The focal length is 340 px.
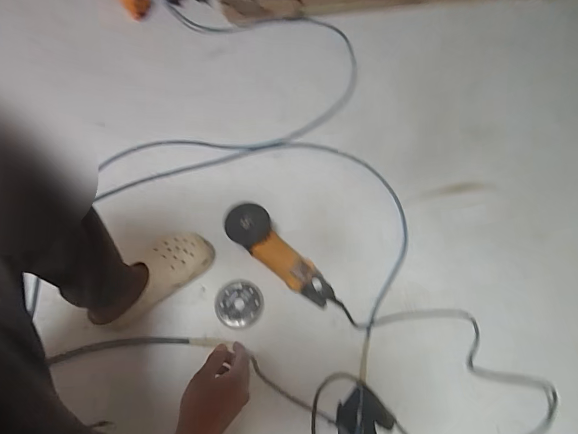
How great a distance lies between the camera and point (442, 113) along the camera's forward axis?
100.8 cm

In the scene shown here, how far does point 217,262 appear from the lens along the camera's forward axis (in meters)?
0.768

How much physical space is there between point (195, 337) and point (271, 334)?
149 mm

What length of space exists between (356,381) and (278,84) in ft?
2.687

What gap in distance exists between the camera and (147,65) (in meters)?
1.061

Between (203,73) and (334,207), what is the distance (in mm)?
604

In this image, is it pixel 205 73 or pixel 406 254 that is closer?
pixel 406 254

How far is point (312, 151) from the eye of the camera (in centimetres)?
87.8

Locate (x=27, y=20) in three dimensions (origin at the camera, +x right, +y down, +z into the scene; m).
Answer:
(-0.891, -0.667, 1.164)

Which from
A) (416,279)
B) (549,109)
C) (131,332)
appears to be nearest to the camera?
(131,332)

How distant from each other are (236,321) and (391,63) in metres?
0.799

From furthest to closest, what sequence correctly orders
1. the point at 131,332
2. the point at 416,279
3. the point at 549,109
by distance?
the point at 549,109
the point at 416,279
the point at 131,332

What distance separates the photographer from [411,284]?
765 mm

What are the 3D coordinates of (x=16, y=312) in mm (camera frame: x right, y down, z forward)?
(-283, 99, 354)

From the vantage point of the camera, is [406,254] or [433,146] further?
[433,146]

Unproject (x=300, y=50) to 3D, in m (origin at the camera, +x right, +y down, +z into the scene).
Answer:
(0.035, -0.506, 1.054)

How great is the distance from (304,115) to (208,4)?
540mm

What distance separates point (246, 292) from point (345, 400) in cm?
27.8

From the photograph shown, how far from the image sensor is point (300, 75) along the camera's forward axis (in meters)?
1.030

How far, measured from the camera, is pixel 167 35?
41.11 inches

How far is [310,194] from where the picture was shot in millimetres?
836

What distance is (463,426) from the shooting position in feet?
2.098

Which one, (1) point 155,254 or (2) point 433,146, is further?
(2) point 433,146
